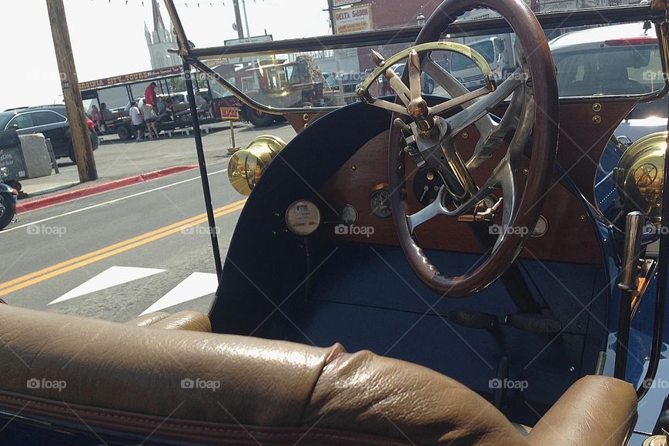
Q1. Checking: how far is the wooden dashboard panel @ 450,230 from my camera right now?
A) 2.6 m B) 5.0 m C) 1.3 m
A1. A

